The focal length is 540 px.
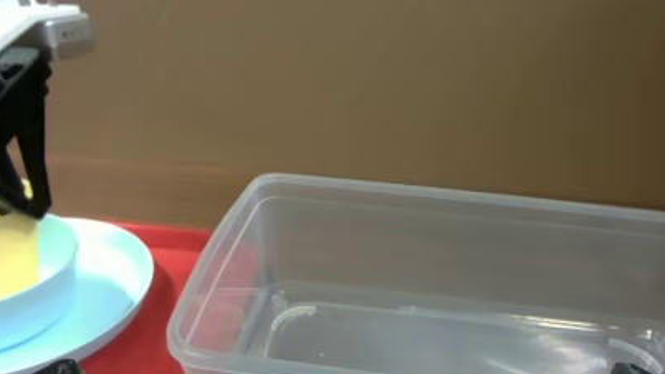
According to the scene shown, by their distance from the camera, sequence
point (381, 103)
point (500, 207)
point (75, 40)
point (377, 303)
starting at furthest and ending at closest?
point (381, 103) → point (377, 303) → point (500, 207) → point (75, 40)

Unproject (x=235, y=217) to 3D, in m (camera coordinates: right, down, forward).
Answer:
(-0.056, 0.018, 0.314)

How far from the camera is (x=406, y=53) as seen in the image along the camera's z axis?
56.5 cm

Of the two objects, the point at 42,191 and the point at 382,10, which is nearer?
the point at 42,191

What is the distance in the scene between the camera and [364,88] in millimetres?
586

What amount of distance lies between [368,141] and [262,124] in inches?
4.80

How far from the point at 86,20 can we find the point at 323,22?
276mm

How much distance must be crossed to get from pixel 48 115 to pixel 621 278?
611mm

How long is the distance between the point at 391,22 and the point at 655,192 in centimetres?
36.4

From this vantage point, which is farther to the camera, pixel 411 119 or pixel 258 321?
pixel 411 119

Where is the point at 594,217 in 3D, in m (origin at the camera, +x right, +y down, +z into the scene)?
(0.172, 0.020, 0.346)

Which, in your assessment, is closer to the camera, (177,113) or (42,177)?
(42,177)

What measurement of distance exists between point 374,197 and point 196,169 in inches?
13.07

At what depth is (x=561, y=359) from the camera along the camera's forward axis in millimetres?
358

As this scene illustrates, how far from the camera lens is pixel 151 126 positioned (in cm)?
62.7

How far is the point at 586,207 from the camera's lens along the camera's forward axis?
0.351m

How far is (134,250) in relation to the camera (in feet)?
1.390

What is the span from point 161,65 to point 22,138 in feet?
1.037

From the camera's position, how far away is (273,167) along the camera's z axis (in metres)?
0.636

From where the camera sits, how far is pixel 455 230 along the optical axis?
0.362m

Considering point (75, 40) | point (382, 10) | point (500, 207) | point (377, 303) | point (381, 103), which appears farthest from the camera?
point (381, 103)

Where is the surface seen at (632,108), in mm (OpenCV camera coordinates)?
(324, -85, 568)

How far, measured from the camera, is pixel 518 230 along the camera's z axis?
0.357 m
